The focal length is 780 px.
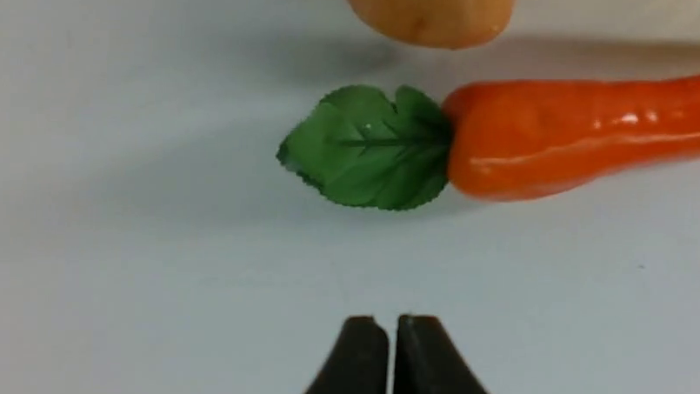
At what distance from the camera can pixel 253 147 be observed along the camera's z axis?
0.973 feet

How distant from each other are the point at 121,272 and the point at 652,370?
0.20 meters

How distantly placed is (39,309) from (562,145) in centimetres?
19.9

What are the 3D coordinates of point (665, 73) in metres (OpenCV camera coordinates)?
(0.118, -0.046, 0.291)

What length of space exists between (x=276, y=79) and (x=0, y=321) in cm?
13.7

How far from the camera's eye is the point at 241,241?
0.969ft

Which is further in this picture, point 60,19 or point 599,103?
point 60,19

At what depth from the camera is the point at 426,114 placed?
253 millimetres

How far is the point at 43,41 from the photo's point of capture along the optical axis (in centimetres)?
30.2

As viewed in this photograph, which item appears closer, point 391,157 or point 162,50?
point 391,157

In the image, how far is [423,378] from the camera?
95mm

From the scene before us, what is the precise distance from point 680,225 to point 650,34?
0.238ft

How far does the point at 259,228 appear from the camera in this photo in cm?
29.5

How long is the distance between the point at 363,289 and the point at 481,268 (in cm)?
4.4

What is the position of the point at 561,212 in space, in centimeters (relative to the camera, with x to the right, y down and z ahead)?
(7.9, 0.6, 29.0)

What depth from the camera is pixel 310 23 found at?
0.976ft

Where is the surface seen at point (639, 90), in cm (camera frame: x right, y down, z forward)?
(10.0, -3.7, 26.7)

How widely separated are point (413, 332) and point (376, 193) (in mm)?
144

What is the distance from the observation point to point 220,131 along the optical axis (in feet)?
0.98

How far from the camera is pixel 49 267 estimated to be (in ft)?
0.98

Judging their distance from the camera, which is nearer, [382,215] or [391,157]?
[391,157]
